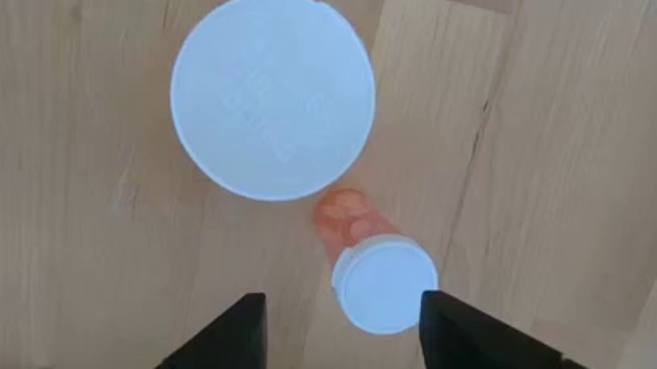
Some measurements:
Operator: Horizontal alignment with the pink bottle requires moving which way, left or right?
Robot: Right.
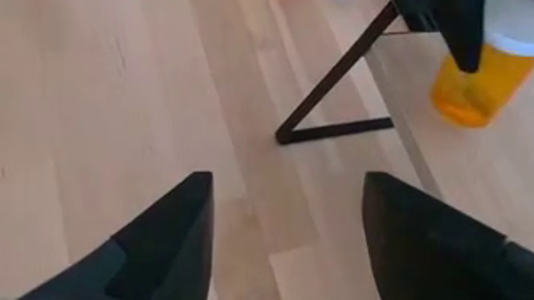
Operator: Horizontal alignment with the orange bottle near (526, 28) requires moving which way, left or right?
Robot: Right.
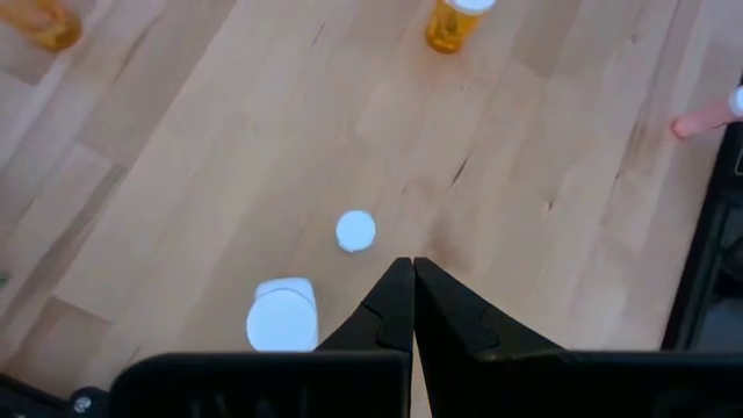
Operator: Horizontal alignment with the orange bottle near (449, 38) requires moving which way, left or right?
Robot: Right.
